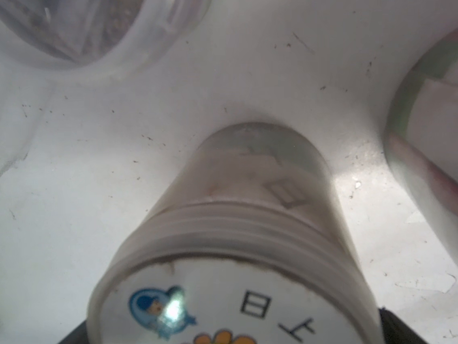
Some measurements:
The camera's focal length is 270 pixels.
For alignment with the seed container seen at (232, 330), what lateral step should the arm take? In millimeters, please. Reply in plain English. For the seed container seen at (232, 330): 3 mm left.
